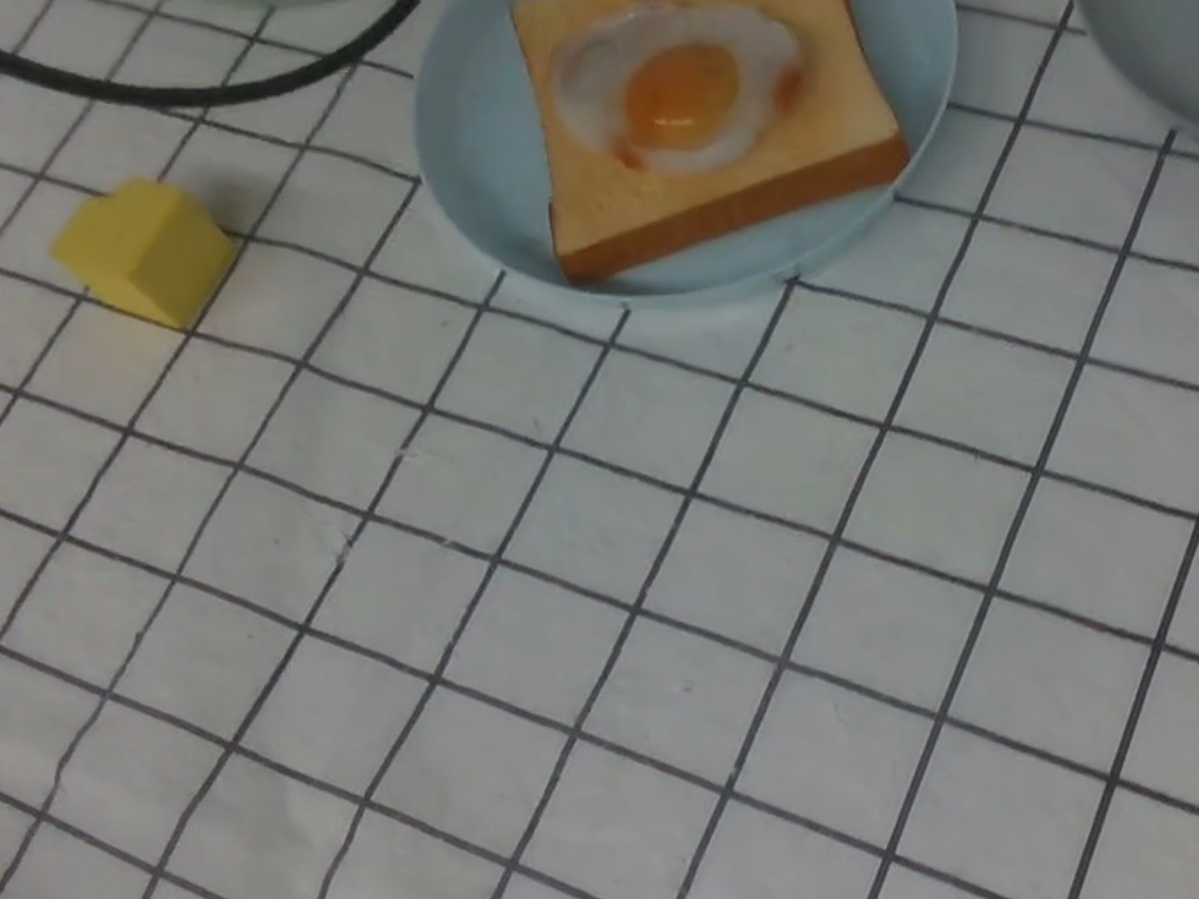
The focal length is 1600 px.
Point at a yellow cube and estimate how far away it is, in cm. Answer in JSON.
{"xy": [147, 251], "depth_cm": 54.5}
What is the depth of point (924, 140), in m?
0.521
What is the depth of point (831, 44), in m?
0.510
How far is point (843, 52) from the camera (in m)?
0.509
